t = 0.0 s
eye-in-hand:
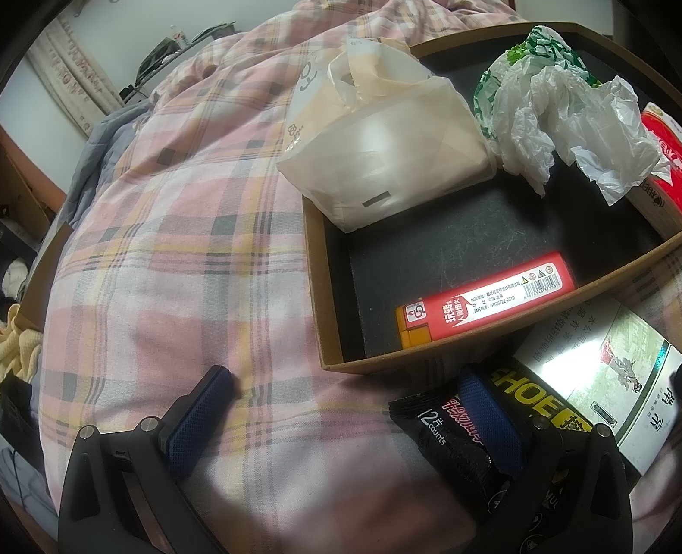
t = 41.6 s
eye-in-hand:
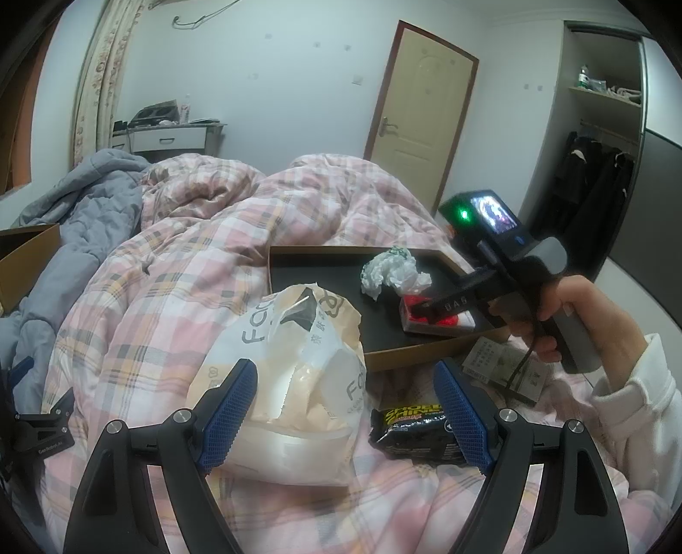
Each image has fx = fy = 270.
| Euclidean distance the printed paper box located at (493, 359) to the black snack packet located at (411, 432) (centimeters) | 14 |
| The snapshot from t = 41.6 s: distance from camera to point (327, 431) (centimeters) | 11 |
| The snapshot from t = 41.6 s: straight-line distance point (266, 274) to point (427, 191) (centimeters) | 229 |
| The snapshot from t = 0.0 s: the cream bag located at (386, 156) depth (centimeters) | 10 |
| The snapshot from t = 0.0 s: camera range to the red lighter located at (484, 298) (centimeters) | 8 |
